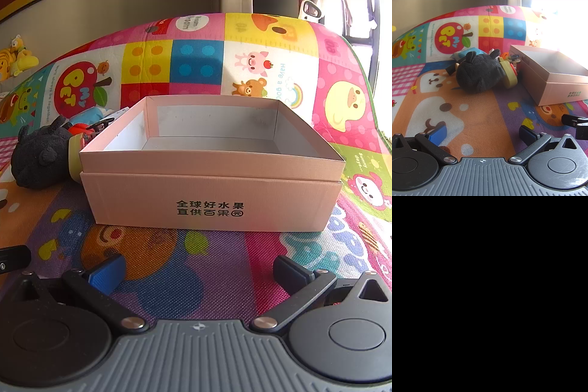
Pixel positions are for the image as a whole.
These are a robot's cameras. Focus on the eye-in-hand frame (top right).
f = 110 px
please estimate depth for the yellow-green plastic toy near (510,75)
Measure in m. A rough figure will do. 0.21
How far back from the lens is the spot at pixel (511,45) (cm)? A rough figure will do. 30
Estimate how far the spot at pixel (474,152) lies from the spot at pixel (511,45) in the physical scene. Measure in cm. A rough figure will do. 29
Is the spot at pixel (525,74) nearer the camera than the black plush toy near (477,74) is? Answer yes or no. No.
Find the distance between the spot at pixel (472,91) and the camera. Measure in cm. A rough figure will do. 19
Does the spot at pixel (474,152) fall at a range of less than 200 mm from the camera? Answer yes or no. Yes.
